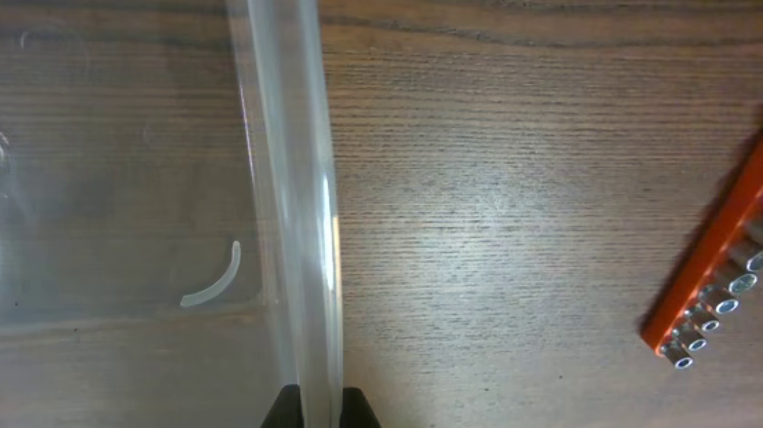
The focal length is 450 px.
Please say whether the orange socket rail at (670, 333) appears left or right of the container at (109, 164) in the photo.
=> right
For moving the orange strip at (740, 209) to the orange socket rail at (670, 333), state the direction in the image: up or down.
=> down
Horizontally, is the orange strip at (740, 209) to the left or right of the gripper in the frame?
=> right
